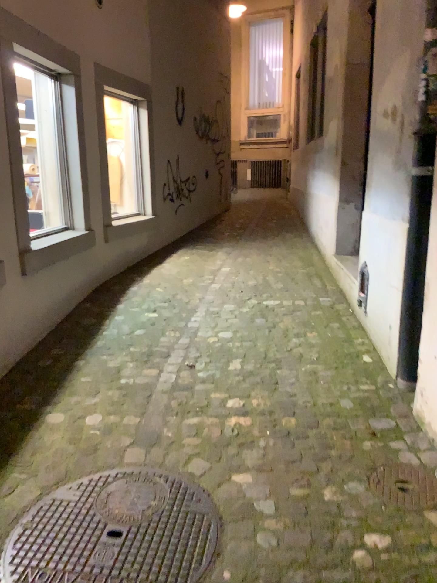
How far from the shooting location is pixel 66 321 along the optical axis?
3428 millimetres

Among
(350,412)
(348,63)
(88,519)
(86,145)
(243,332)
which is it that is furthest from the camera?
(348,63)

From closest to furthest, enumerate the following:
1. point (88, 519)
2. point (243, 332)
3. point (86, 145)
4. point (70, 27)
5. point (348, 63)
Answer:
point (88, 519) < point (243, 332) < point (70, 27) < point (86, 145) < point (348, 63)

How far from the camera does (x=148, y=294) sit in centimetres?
396

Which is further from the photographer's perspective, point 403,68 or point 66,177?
point 66,177

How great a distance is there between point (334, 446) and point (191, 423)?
64 cm

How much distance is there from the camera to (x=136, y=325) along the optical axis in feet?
11.0

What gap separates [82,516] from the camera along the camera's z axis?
1690 mm

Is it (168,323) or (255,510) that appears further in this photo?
(168,323)

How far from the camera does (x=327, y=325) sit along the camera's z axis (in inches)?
128

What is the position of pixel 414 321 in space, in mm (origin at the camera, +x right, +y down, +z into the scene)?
(950, 174, 2344)

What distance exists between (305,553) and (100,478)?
83cm

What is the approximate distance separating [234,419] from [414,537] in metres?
0.90

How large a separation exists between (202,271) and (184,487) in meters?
2.87

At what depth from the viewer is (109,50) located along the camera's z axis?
4.06 m

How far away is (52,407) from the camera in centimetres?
235

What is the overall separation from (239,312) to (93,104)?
199cm

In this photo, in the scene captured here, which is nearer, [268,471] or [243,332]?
[268,471]

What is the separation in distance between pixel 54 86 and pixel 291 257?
266 centimetres

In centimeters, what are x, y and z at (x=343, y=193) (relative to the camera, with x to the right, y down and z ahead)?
(114, -83, 438)

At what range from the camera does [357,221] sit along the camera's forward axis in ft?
13.5

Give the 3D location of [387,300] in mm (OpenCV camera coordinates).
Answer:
(959, 88, 2746)

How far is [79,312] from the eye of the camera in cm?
360
